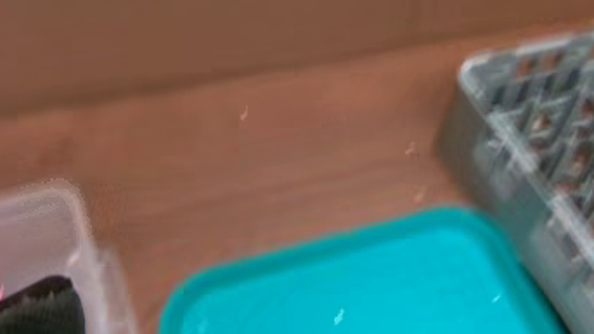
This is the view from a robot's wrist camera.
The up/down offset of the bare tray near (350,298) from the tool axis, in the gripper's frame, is 11 inches down.
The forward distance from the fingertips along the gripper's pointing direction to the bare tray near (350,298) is 11 inches.
